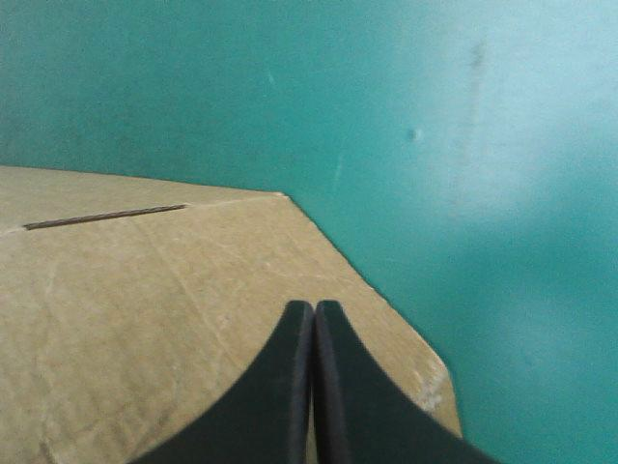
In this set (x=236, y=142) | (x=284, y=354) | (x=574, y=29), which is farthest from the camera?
(x=236, y=142)

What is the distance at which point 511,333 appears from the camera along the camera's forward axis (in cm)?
18.4

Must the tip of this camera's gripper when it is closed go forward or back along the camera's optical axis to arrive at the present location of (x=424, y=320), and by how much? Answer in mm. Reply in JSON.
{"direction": "forward", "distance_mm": 79}

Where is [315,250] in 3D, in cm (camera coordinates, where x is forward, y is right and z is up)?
(20.9, 0.3, -1.8)

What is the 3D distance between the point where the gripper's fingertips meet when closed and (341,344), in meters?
0.029

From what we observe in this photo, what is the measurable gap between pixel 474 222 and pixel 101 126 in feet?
0.743

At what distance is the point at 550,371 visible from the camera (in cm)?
17.8

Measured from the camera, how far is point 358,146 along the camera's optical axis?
0.685ft

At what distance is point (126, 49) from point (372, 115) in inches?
6.24

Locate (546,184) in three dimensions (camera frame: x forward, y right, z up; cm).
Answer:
(17.3, 8.6, 0.9)

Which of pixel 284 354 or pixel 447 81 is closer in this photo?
pixel 284 354

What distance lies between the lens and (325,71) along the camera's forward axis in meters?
0.213

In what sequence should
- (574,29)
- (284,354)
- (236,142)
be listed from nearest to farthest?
(284,354), (574,29), (236,142)

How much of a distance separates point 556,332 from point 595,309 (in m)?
0.015

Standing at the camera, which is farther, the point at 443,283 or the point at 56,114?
the point at 56,114

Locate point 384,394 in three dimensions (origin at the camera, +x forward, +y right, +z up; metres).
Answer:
(0.078, 0.012, -0.030)

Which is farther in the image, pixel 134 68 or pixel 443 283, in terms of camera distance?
pixel 134 68

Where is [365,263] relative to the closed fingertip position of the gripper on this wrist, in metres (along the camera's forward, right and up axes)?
(0.091, 0.024, 0.008)

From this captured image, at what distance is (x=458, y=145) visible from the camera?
0.187m

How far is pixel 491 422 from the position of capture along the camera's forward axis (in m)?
0.191

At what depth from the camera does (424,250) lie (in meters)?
0.199

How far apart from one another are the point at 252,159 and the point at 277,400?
0.174 meters

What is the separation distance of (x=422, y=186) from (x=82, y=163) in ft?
0.730

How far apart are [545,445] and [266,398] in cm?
15.4

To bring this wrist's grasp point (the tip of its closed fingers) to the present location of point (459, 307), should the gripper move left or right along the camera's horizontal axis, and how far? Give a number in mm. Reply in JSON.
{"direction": "right", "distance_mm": 60}

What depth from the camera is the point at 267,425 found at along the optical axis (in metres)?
0.068

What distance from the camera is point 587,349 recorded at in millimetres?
171
